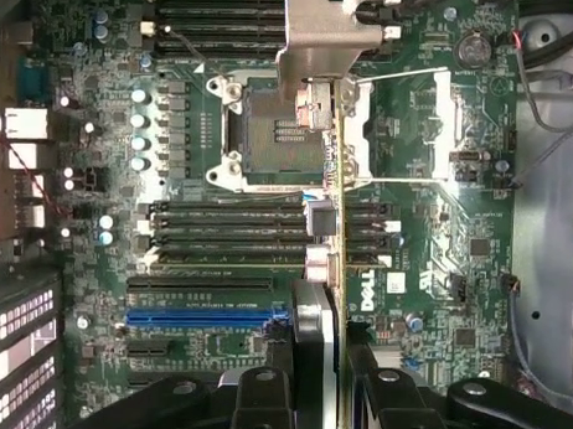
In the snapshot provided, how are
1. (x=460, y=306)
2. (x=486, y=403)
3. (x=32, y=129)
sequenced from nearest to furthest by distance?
1. (x=486, y=403)
2. (x=32, y=129)
3. (x=460, y=306)

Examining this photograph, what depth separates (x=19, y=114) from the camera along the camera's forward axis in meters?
0.269

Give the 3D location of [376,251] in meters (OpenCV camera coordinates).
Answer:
(0.056, 0.022, 0.304)

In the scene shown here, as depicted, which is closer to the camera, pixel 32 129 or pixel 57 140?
pixel 32 129

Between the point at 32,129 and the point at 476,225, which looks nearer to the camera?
the point at 32,129

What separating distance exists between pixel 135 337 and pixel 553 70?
32.4 cm

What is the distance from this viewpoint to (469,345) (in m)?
0.315

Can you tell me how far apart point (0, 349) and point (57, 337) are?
6.5 centimetres

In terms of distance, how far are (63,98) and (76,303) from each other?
0.416 feet

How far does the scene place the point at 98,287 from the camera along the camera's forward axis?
308mm

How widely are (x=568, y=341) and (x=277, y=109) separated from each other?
0.828 ft

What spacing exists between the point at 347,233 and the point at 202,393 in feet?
0.693

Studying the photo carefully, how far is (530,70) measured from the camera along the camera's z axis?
1.042 feet

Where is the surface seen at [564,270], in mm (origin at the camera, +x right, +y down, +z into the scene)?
(189, 38, 328)

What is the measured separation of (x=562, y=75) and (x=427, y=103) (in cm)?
10.0

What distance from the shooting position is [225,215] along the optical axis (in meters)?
0.303

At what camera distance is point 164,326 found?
310 mm

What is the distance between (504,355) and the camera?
0.316 meters

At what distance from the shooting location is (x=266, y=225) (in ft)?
0.996

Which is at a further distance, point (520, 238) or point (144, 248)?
point (520, 238)

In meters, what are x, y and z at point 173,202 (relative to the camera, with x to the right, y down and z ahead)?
(-0.070, -0.007, 0.300)

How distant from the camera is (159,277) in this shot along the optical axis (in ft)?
1.004

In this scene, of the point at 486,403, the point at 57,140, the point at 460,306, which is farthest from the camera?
the point at 460,306
